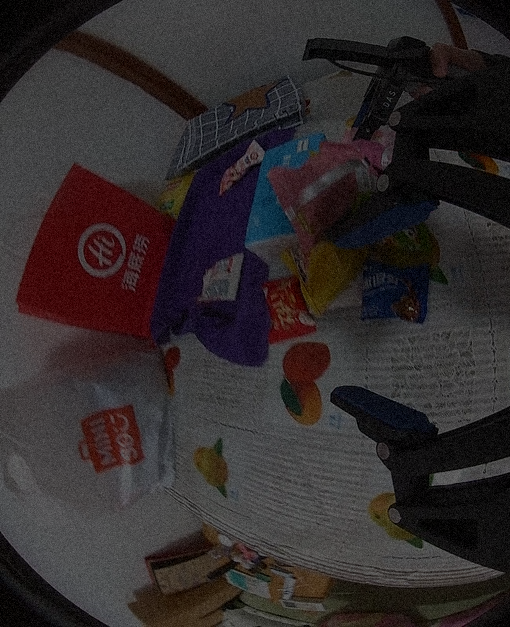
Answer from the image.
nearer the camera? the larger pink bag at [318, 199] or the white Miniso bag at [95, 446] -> the larger pink bag
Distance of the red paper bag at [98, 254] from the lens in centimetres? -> 28.5 centimetres
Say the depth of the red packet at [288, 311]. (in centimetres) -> 23.2 centimetres
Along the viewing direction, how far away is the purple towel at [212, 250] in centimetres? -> 36.1 centimetres
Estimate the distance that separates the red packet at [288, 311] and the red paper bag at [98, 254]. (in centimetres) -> 29.6 centimetres
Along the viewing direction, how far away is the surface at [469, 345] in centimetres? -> 14.7 centimetres
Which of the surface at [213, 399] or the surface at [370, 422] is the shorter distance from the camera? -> the surface at [370, 422]
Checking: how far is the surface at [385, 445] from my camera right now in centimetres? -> 6.9 centimetres
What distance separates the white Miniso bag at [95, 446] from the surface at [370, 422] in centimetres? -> 32.4 centimetres
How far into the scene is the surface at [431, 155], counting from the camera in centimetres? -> 18.5 centimetres
